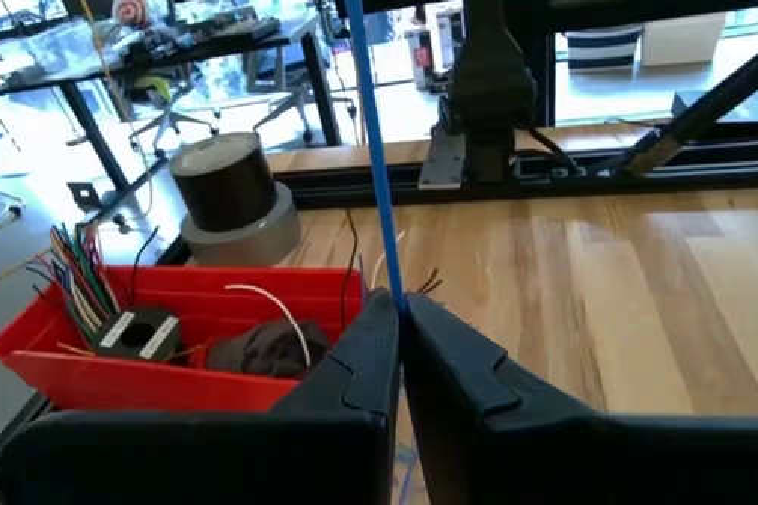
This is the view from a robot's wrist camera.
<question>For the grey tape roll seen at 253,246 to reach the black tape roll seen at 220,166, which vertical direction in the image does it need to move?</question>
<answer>up</answer>
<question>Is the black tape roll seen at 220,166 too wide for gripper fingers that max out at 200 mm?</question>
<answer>no</answer>
